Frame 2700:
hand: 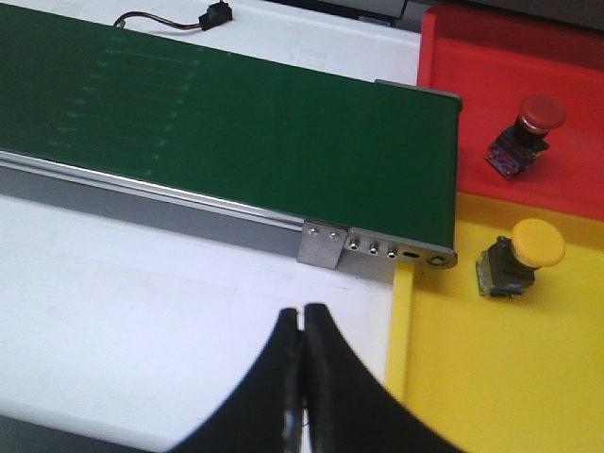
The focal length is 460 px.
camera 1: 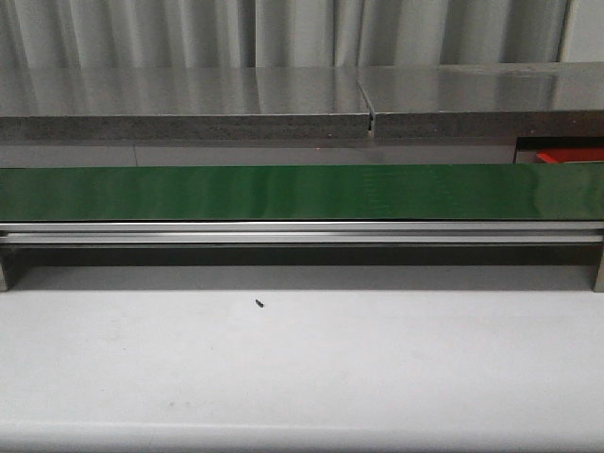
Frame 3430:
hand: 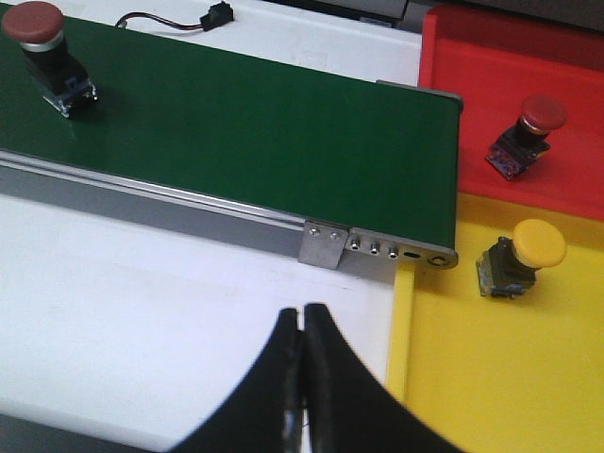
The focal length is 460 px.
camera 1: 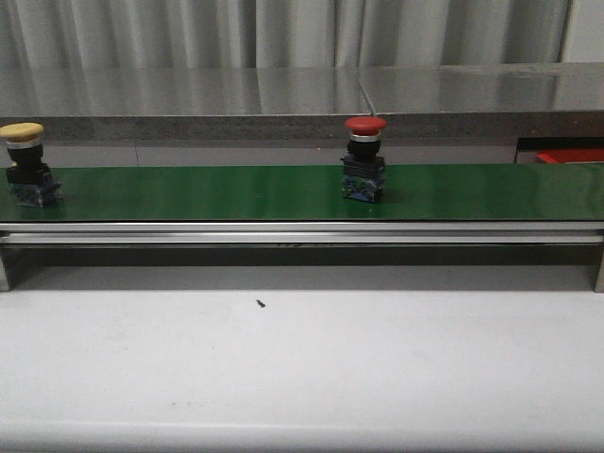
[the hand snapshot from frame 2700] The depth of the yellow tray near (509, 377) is 14.1 in.
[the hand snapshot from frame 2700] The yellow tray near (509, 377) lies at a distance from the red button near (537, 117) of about 8.3 in.
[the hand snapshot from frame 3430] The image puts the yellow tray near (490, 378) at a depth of 14.0 in.
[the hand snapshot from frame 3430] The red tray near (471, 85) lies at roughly 20.3 in from the camera.
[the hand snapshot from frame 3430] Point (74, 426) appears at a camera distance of 12.6 in.
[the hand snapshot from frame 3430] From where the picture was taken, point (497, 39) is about 21.1 in away.
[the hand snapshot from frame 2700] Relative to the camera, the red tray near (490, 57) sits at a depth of 21.3 in.
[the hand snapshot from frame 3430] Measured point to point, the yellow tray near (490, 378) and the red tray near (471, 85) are 12.4 in apart.
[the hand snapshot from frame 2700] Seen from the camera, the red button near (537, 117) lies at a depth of 15.4 in.
